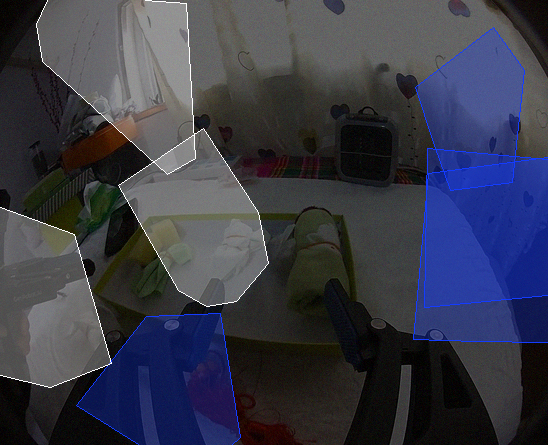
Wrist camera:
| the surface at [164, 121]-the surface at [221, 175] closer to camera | The surface at [221, 175]. |
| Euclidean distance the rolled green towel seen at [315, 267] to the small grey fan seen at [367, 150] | 268 millimeters. |
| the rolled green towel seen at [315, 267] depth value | 164 millimeters. |
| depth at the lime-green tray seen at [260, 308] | 185 millimeters. |
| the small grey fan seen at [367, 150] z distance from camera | 325 millimeters. |
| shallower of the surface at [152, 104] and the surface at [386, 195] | The surface at [386, 195]. |
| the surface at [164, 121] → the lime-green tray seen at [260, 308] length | 626 millimeters. |
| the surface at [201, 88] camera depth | 427 millimeters. |
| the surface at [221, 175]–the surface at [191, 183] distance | 77 millimeters. |
